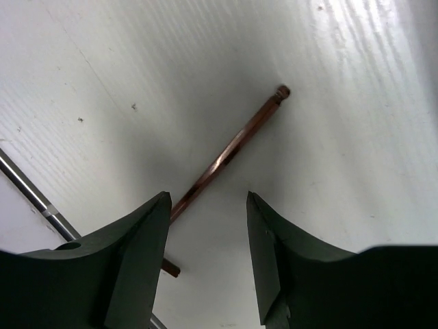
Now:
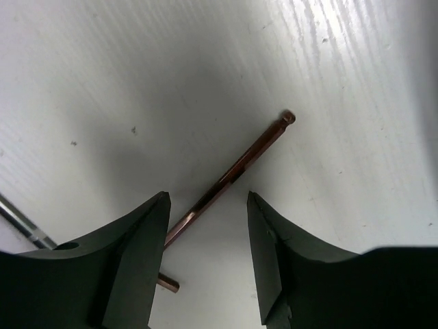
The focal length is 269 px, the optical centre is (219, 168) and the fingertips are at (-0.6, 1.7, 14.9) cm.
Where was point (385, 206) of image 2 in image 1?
[395, 195]
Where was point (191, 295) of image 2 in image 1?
[193, 280]
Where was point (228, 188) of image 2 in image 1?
[223, 170]
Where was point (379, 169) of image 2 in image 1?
[386, 152]
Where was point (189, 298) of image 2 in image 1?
[191, 284]
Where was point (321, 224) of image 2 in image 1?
[325, 212]
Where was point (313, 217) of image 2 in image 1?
[315, 204]
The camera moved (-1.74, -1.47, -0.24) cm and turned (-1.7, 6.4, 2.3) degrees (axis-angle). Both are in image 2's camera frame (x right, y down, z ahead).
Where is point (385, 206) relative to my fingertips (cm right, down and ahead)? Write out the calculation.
Same point in image 1: (395, 195)
Lens distortion: small
Corrected for the turn = (395, 195) rotated by (1.7, -6.4, -2.3) degrees = (355, 179)
Parallax in x = 355 - 385 = -30 px
Pixels from centre = 355 - 219 = 136 px
Depth = (focal length · move right - pixels from centre · move ahead) / parallax = (269 · (-1.74) - 136 · (-0.24)) / (-30) = (-468.06 - (-32.64)) / (-30) = -435.42 / (-30) = 14.5 cm
Right of the camera ≈ 9.1 cm
Down from the camera ≈ 2.1 cm
Offset = (right, down, depth) - fingertips = (9.1, 2.1, 14.5) - (-0.6, 1.7, 14.9) = (9.7, 0.4, -0.4) cm
Between the fingers? no
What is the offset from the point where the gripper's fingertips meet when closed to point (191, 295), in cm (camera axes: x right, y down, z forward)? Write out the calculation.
Same point in image 1: (193, 280)
Lens distortion: small
Corrected for the turn = (193, 280) rotated by (1.7, -6.4, -2.3) degrees = (167, 274)
Parallax in x = 167 - 191 = -24 px
Pixels from centre = 167 - 219 = -52 px
Depth = (focal length · move right - pixels from centre · move ahead) / parallax = (269 · (-1.74) - (-52) · (-0.24)) / (-24) = (-468.06 - 12.48) / (-24) = -480.54 / (-24) = 20.0 cm
Right of the camera = (x - centre x) · depth / focal length = (191 - 219) · 20.0 / 269 = -2.1 cm
Down from the camera = (y - centre y) · depth / focal length = (295 - 168) · 20.0 / 269 = 9.4 cm
Offset = (right, down, depth) - fingertips = (-2.1, 9.4, 20.0) - (-0.6, 1.7, 14.9) = (-1.5, 7.7, 5.1) cm
Between the fingers? no
